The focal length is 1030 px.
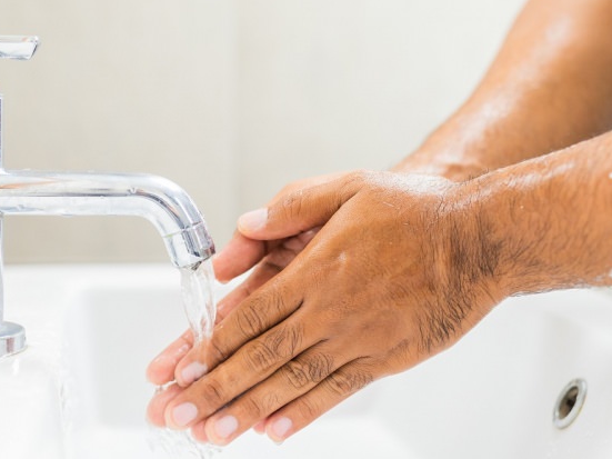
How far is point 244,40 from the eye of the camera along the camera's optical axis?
126cm

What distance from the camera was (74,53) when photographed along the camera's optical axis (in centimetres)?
113

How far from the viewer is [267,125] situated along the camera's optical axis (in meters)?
1.28

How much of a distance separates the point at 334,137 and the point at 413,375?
0.47 metres

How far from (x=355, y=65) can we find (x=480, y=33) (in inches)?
6.5

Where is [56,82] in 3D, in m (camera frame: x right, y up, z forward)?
(-0.27, 0.16, 1.13)

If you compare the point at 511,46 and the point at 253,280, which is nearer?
the point at 253,280

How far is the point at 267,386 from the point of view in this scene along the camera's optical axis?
24.8 inches

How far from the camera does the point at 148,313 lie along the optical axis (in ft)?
2.95

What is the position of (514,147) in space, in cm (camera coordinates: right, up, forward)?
(18, 7, 87)

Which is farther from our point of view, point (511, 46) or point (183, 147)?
point (183, 147)

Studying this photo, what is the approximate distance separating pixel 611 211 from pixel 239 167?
809mm

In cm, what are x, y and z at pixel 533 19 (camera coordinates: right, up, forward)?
(21, 19, 95)

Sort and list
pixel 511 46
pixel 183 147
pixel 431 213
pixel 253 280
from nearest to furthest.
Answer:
pixel 431 213
pixel 253 280
pixel 511 46
pixel 183 147

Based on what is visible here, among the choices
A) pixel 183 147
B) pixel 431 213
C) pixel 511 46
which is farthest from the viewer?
pixel 183 147

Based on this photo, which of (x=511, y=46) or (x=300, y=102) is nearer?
(x=511, y=46)

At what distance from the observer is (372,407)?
3.00 feet

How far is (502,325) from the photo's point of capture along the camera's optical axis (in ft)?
2.83

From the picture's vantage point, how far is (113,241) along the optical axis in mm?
1175

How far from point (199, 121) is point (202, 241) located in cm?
58

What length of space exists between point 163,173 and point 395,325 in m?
0.62

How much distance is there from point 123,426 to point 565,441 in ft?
1.21

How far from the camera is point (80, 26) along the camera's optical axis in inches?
44.2
